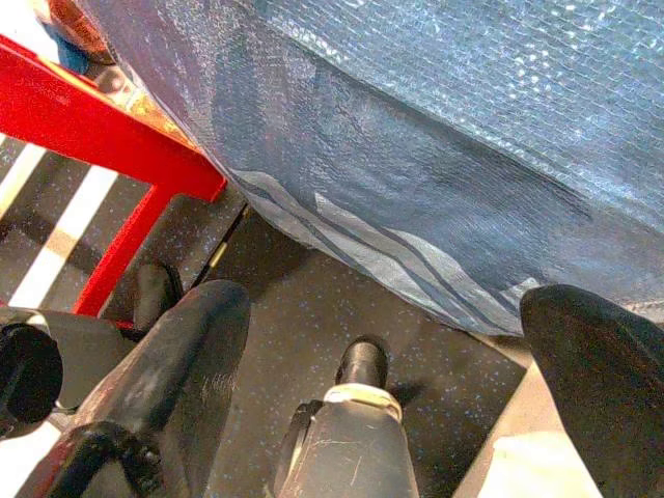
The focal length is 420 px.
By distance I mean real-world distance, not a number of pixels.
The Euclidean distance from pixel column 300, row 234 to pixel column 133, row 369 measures 32.2 cm.
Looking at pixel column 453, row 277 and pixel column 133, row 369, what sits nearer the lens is pixel column 133, row 369.
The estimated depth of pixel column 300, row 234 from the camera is 38.4 cm.
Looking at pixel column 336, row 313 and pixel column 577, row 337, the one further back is pixel column 336, row 313.
